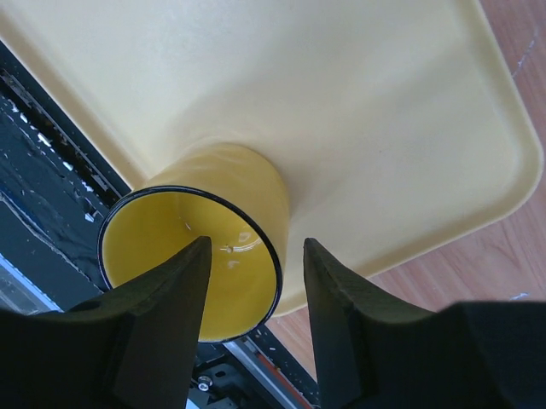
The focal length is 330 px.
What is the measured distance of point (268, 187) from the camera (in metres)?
0.178

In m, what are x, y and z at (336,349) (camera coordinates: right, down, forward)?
(0.016, 0.035, 0.078)

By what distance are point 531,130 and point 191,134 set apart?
196 millimetres

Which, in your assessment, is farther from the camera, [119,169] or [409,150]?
[119,169]

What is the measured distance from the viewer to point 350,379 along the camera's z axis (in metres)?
0.067

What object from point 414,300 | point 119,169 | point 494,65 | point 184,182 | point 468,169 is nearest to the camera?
point 184,182

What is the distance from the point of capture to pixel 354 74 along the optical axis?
0.606 ft

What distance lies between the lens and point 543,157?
0.192 metres

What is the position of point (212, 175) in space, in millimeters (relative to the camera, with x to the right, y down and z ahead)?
(-26, -12, 149)

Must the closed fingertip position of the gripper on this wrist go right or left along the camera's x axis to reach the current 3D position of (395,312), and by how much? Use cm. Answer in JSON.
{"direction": "right", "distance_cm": 3.2}

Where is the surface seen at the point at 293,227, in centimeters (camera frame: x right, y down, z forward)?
(1.6, 1.7, 23.1)

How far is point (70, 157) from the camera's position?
0.239m

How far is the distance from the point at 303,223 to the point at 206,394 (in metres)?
0.213

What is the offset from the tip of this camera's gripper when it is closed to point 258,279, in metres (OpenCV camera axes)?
(0.000, 0.023, 0.034)

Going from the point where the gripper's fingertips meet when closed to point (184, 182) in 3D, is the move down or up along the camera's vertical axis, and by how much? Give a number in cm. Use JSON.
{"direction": "up", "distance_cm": 2.8}

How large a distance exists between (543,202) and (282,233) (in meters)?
0.167

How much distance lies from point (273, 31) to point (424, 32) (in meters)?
0.080

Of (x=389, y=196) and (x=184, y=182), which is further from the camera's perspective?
(x=389, y=196)

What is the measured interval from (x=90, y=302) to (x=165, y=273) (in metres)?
0.025

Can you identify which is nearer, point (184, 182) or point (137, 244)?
point (184, 182)

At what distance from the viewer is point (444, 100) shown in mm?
184

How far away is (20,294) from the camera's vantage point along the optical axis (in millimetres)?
298

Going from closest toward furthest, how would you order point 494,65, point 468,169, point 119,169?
1. point 494,65
2. point 468,169
3. point 119,169

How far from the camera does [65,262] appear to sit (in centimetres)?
27.4

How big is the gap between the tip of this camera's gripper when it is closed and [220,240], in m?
0.075

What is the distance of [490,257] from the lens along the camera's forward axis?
22.3 cm
